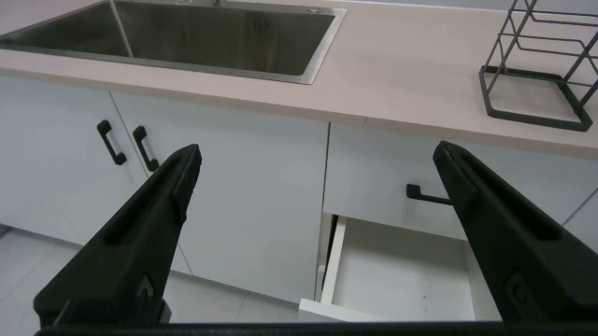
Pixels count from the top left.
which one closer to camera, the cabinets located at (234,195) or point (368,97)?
point (368,97)
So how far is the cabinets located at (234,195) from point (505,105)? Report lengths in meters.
0.499 m
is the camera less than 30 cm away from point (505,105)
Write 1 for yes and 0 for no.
0
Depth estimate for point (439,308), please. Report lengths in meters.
0.640 m
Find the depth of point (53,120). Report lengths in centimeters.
63.1 cm
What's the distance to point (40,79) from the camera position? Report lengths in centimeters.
54.0 cm
